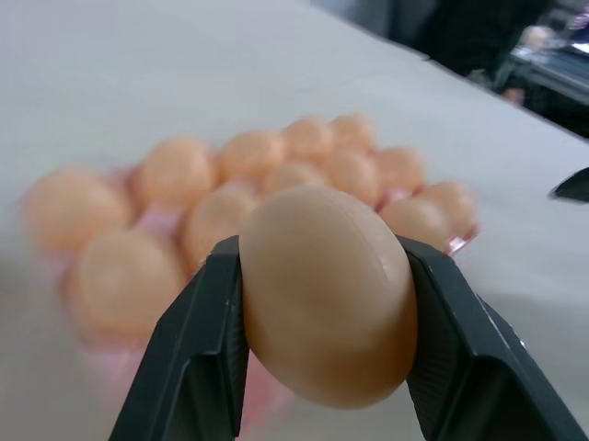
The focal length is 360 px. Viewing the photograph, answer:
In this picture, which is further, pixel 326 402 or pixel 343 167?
pixel 343 167

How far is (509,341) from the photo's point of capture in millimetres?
62

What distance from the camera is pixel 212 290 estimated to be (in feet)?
0.223

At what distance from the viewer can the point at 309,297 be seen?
0.228 feet

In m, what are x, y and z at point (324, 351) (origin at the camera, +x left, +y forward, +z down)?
(-0.006, 0.069, 0.025)

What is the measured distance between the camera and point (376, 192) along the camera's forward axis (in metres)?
0.226

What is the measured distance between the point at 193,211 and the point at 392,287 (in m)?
0.118

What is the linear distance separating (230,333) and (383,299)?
2.9cm

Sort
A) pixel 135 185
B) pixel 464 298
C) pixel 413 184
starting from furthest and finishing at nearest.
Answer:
pixel 413 184 → pixel 135 185 → pixel 464 298

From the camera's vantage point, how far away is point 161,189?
0.170 meters

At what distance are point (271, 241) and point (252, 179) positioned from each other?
12.9 centimetres

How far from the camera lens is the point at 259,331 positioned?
0.244ft

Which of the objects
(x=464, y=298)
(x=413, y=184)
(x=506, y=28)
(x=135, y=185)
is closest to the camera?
(x=464, y=298)

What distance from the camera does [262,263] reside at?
0.244 feet

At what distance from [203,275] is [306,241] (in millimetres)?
21

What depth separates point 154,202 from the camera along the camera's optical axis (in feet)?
0.559

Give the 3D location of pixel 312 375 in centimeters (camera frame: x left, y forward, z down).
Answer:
(-0.4, 7.1, 3.0)

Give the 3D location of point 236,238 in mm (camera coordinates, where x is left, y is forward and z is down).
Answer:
(14, 87, 4)

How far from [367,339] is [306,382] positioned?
0.016 m

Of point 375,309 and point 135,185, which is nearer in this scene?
point 375,309

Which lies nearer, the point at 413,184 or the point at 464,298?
the point at 464,298

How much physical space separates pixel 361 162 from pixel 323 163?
0.024 metres

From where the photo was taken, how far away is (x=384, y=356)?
0.227ft
